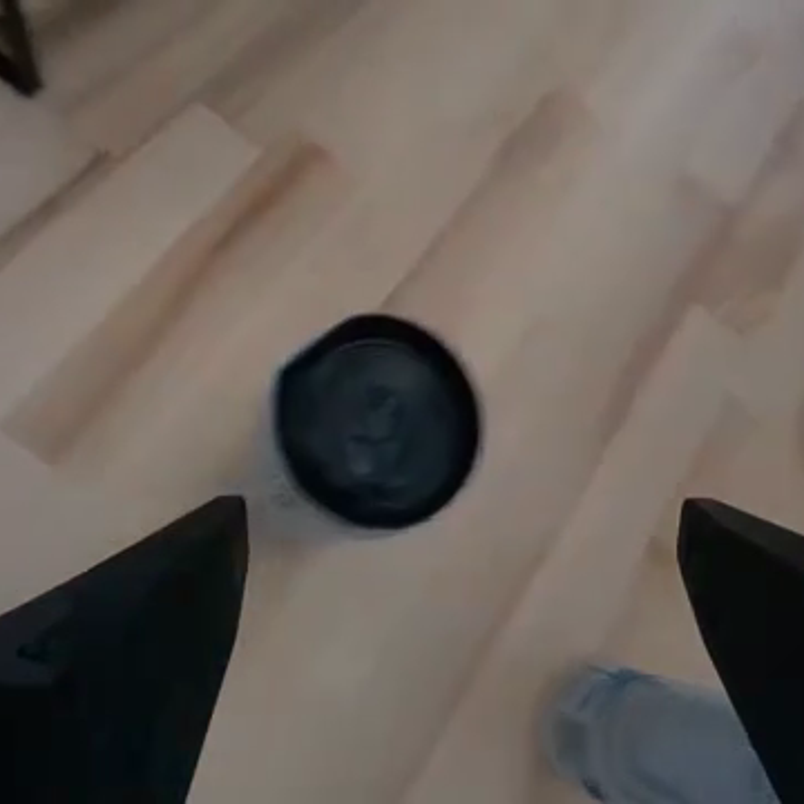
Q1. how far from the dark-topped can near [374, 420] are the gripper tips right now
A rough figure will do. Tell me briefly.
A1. Roughly 8 centimeters.

